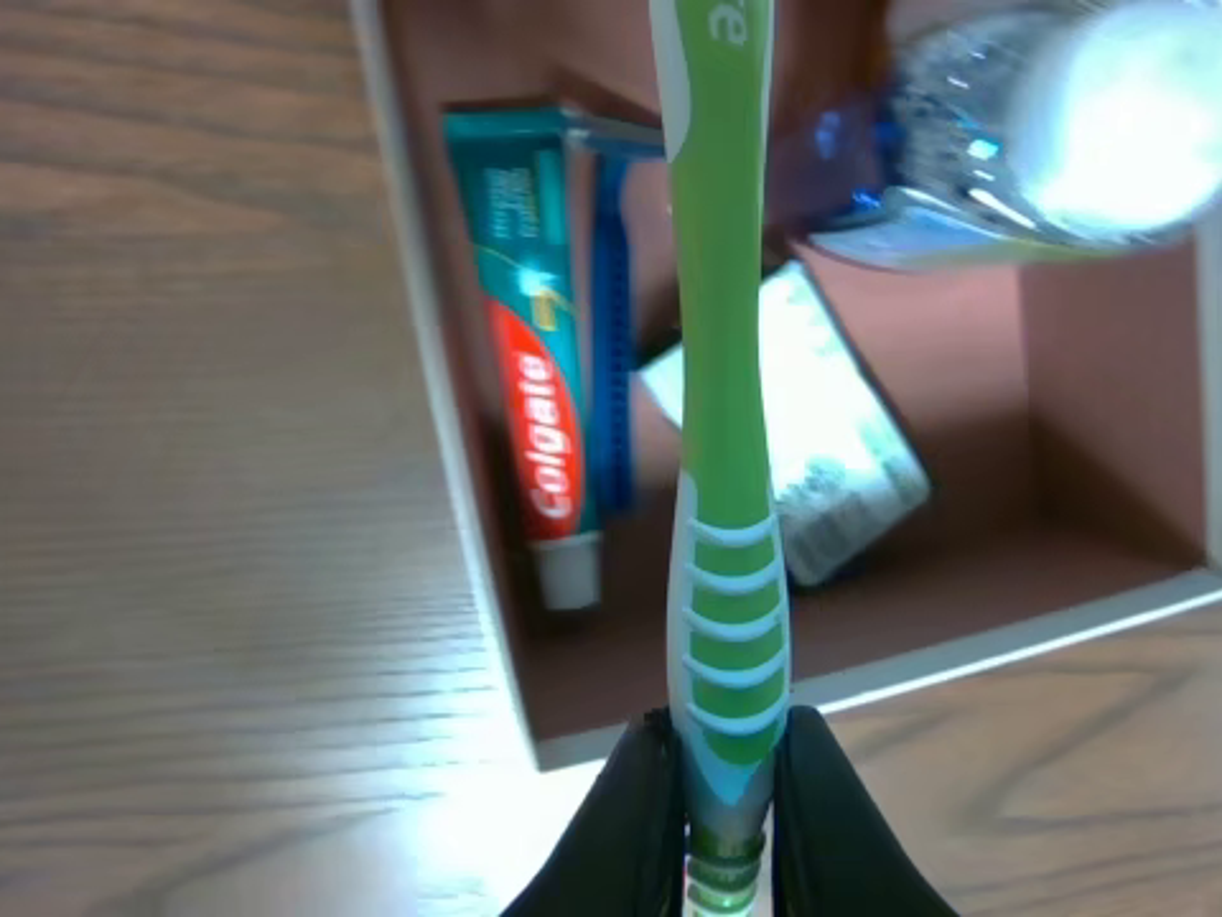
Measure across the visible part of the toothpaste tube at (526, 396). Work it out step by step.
Actual size ~ 13.8 cm
Endpoints: (505, 112), (540, 585)
Size in pixels = sqrt((540 - 505)**2 + (585 - 112)**2) = 474 px
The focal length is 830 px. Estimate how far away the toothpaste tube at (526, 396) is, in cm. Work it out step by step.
Distance from the camera = focal length * actual size / size in pixels = 830 * 13.8 / 474 = 24.2 cm
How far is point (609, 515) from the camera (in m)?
0.259
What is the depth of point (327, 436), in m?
0.243
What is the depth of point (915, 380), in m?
0.280
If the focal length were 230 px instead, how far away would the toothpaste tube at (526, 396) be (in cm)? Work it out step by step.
Distance from the camera = focal length * actual size / size in pixels = 230 * 13.8 / 474 = 6.7 cm
